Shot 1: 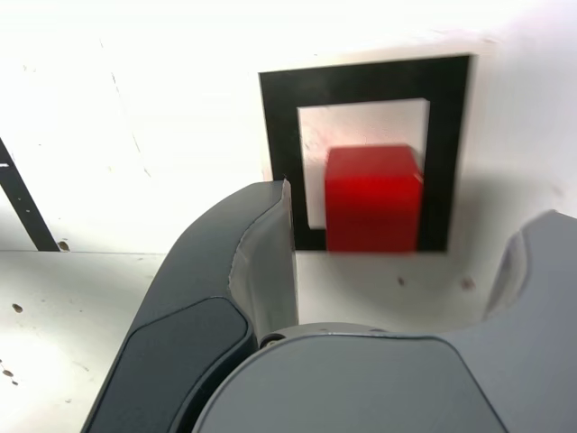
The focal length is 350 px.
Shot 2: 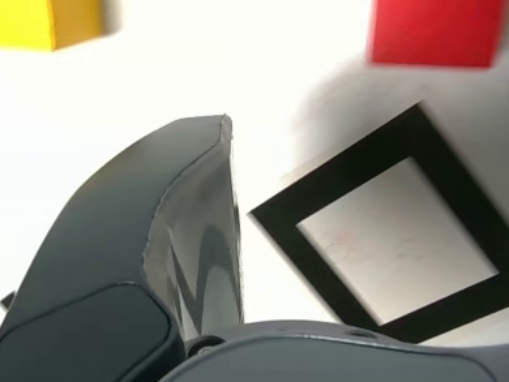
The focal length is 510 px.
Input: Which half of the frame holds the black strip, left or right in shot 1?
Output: left
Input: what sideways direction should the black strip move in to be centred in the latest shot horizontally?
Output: left
